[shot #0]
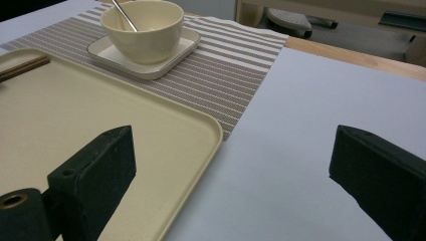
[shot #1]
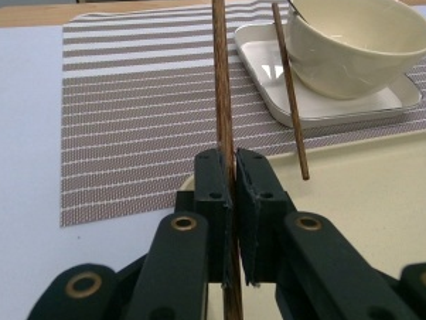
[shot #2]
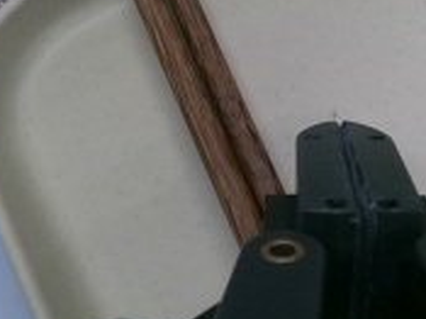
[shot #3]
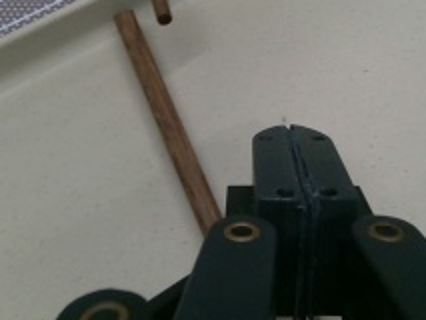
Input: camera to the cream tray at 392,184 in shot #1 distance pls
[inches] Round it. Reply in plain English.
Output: About 9 in from the camera.
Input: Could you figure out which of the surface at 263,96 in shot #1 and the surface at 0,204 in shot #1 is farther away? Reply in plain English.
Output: The surface at 263,96 in shot #1 is the farther one.
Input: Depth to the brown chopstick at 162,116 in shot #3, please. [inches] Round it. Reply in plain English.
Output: Depth: 5 in.
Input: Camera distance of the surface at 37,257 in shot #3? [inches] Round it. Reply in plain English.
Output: 5 in, roughly.
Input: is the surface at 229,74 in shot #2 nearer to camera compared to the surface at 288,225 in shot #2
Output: no
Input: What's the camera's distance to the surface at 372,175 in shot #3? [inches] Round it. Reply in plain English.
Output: Depth: 5 in.
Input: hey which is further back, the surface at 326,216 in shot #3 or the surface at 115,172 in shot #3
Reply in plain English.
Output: The farther one is the surface at 115,172 in shot #3.
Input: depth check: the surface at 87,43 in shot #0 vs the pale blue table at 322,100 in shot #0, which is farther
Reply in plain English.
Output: The more distant is the surface at 87,43 in shot #0.
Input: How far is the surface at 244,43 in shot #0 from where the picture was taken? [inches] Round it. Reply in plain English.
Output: 16 in, roughly.
